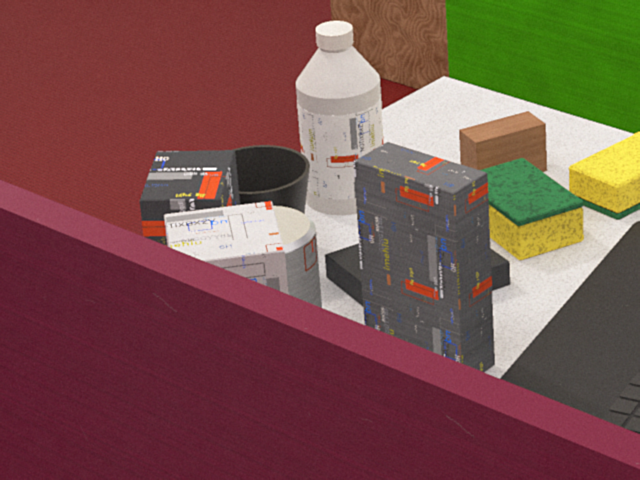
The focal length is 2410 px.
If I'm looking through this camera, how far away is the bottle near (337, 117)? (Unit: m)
1.97 meters
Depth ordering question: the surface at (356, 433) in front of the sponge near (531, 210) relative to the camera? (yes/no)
yes
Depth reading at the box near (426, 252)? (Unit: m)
1.73 meters
